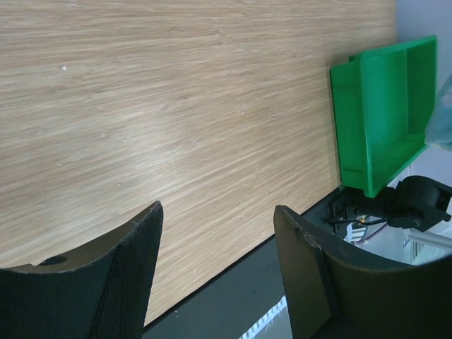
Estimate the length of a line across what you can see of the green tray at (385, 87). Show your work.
True size ≈ 24.0 cm
Edges: (382, 48), (395, 176)
Size in the image = √((395 - 382)² + (176 - 48)²) = 129 px
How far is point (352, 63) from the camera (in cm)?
43.3
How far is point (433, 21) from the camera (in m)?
0.61
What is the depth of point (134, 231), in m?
0.10
